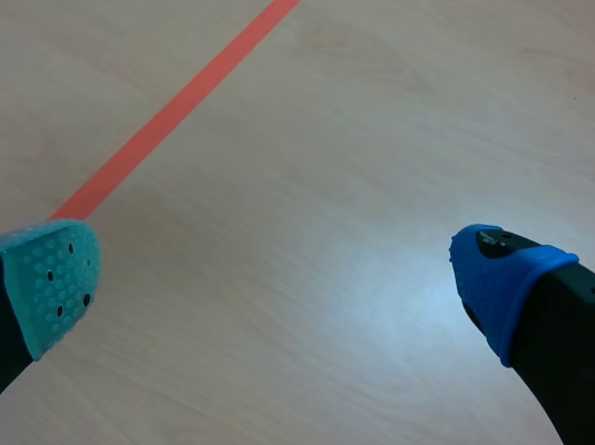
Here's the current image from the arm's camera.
The depth of the surface at column 565, row 280 is eight centimetres.
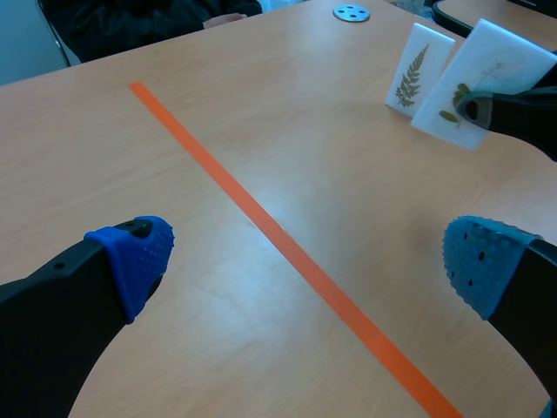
The depth of the surface at column 133, row 178 is thirty-nine centimetres.
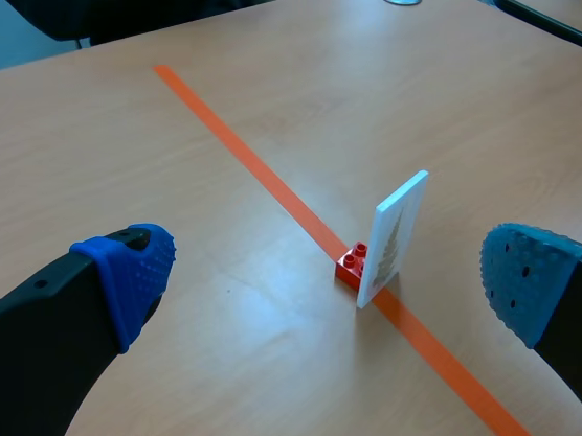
The depth of the surface at column 52, row 294 is eight centimetres.
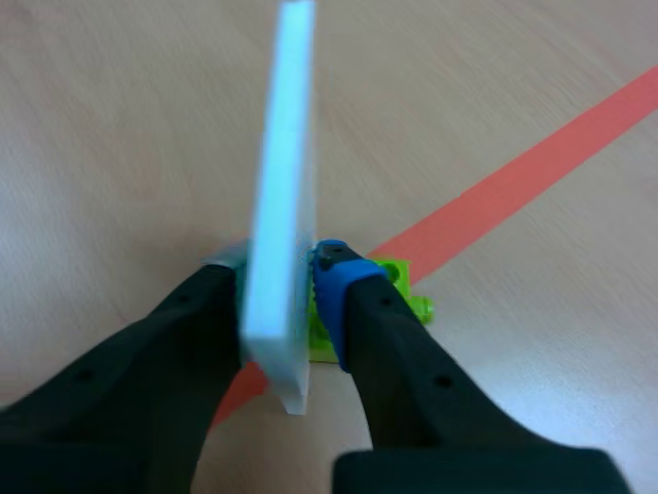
The depth of the surface at column 611, row 435 is fourteen centimetres.
